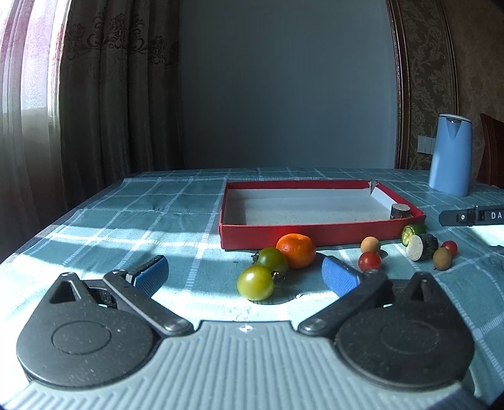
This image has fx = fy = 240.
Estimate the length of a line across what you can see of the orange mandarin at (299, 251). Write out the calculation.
Real span ≈ 4.2 cm
Edges: (286, 234), (309, 264)
Span in the image = √((309 − 286)² + (264 − 234)²) = 38 px
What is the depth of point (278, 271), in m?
0.215
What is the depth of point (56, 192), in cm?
60.8
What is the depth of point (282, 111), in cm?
118.8
